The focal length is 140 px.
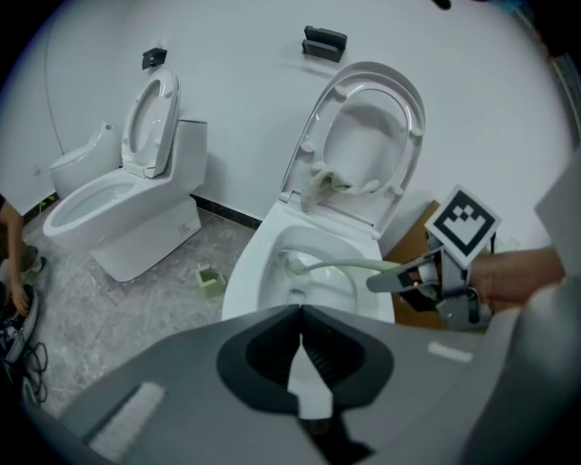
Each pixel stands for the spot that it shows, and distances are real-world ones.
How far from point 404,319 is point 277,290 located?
0.600m

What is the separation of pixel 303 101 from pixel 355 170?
1.385ft

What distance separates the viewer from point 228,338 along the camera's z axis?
0.053m

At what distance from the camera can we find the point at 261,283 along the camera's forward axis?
0.236m

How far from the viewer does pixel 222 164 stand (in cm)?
76.5

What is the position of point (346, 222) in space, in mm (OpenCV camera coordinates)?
(179, -31, 439)

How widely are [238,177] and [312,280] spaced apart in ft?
2.264

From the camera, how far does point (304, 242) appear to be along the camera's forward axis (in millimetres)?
451

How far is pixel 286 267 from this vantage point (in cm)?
47.5

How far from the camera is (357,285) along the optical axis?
1.240ft

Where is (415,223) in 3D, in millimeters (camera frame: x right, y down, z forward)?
(718, -52, 667)

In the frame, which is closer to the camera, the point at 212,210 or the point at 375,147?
the point at 375,147

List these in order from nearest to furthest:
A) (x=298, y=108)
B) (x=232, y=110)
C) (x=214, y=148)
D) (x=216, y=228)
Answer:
(x=298, y=108) < (x=232, y=110) < (x=214, y=148) < (x=216, y=228)

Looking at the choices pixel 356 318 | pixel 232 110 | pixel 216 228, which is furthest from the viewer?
pixel 216 228

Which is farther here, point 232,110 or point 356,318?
point 232,110

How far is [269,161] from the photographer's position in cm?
70.1

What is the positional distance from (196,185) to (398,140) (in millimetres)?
855

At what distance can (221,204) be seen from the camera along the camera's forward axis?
3.016ft

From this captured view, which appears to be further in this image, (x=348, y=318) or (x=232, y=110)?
(x=232, y=110)

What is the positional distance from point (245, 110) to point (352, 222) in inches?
28.63

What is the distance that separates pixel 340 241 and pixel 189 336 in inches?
16.66

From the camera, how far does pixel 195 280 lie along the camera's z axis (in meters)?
0.590

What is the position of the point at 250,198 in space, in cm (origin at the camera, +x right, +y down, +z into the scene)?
(-24.3, -20.8, 84.8)
